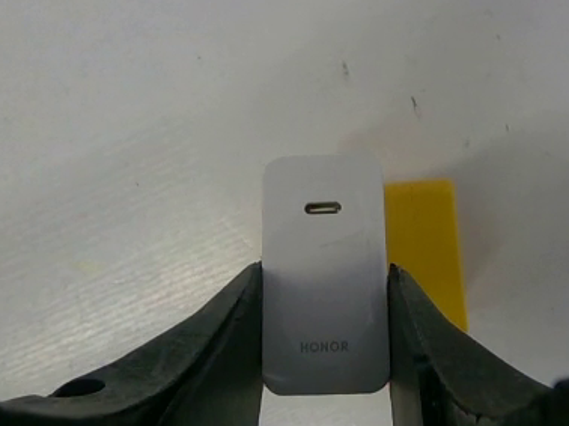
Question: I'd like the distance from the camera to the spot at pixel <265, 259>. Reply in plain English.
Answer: Along the camera's viewing axis, the spot at pixel <265, 259> is 5.3 inches out.

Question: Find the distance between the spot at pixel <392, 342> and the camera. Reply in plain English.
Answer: The distance from the camera to the spot at pixel <392, 342> comes out to 5.3 inches.

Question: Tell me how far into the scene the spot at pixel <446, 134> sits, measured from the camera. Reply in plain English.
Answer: The z-distance from the camera to the spot at pixel <446, 134> is 10.4 inches.

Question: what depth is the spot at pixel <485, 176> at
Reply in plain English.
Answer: From the viewpoint of this photo, the spot at pixel <485, 176> is 10.3 inches away.

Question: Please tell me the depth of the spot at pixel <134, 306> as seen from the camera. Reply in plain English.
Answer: The picture puts the spot at pixel <134, 306> at a depth of 11.2 inches.

